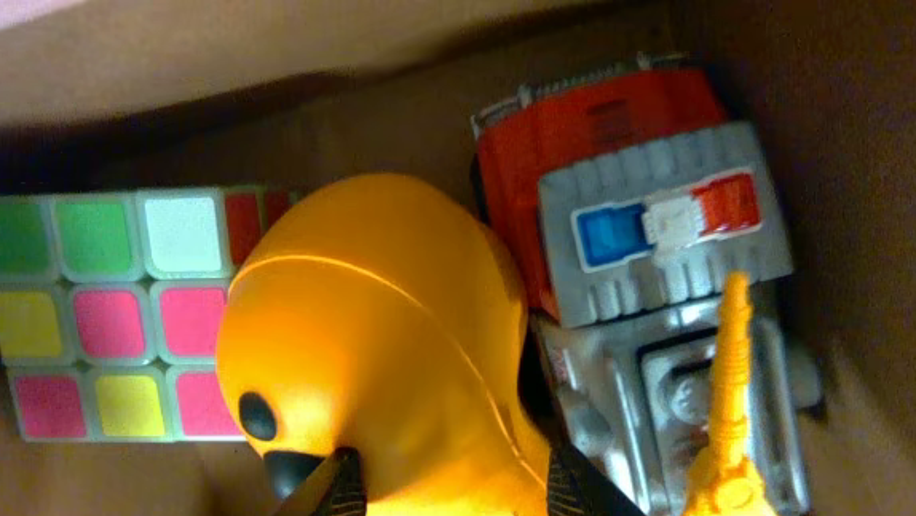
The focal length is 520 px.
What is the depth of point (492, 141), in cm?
11.4
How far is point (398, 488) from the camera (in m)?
0.09
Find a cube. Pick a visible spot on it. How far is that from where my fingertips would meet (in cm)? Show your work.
Where the fingertips would meet: pixel (456, 472), depth ≈ 9.5 cm
Cube: pixel (10, 226), depth ≈ 11.0 cm
Forward = object depth − fingertip depth = 11.0 − 9.5 = 1.5 cm
Right of the fingertips ≈ -9.5 cm
Down from the fingertips ≈ -4.7 cm
Distance = √(forward² + right² + down²) = √(1.5² + (-9.5)² + (-4.7)²) = 10.7 cm
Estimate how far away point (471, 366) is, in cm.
9.3
